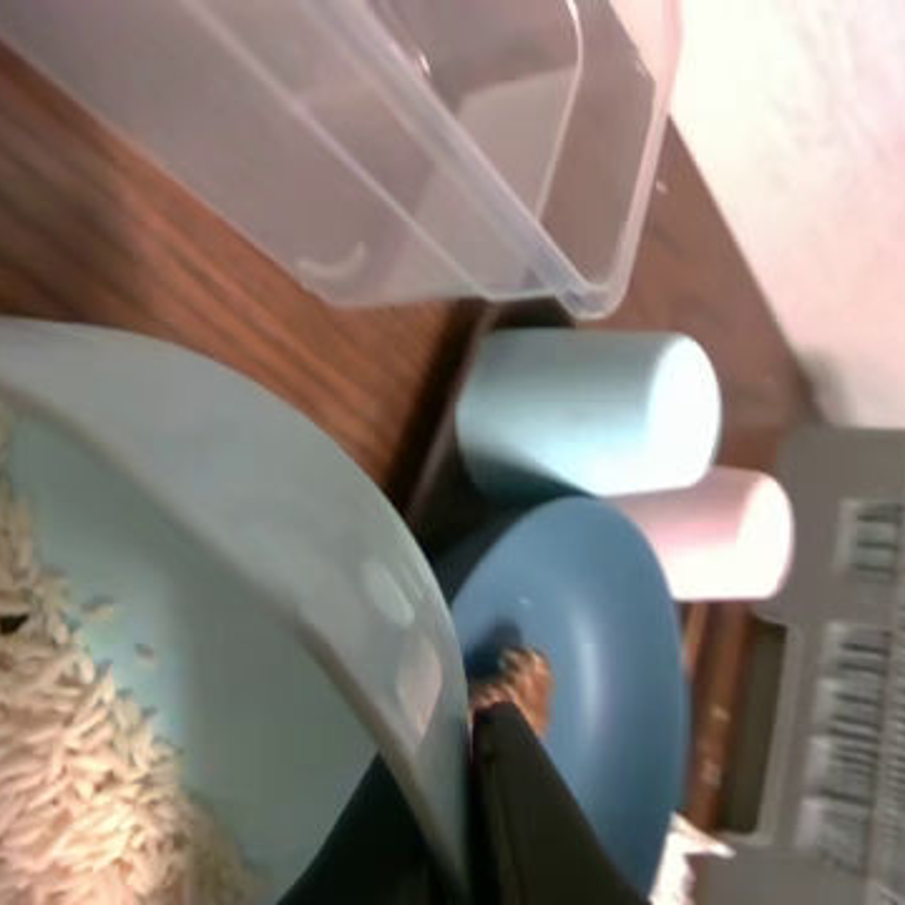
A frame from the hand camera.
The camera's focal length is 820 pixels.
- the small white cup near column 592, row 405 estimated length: 10 cm
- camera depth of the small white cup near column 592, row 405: 30 cm
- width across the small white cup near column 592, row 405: 6 cm
